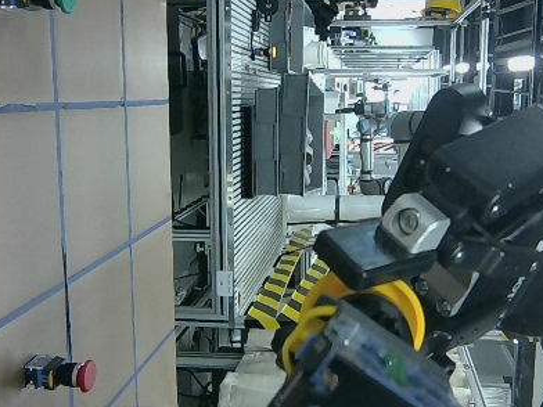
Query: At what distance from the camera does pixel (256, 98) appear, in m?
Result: 2.077 m
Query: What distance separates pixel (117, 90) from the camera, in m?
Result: 1.048 m
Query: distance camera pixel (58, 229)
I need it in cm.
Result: 87.5 cm
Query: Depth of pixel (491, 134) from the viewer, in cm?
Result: 22.1 cm
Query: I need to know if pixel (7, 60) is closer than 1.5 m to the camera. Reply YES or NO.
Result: YES
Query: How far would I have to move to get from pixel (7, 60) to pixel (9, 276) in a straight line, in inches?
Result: 9.8 in
